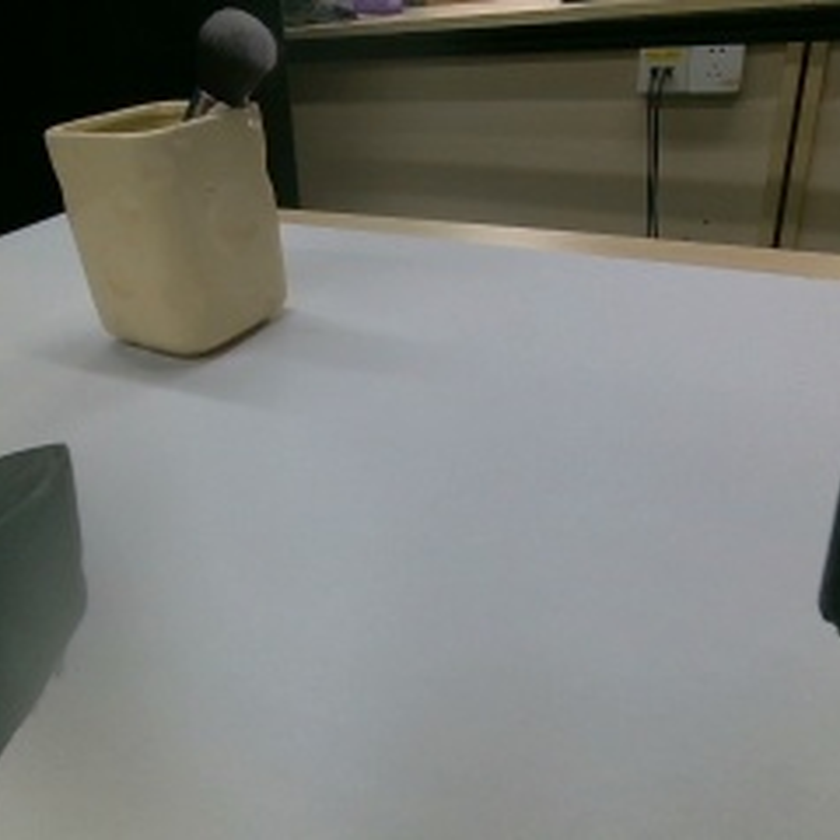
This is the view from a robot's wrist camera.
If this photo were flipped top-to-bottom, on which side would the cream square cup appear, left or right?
Left
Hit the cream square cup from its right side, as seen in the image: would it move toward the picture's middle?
No
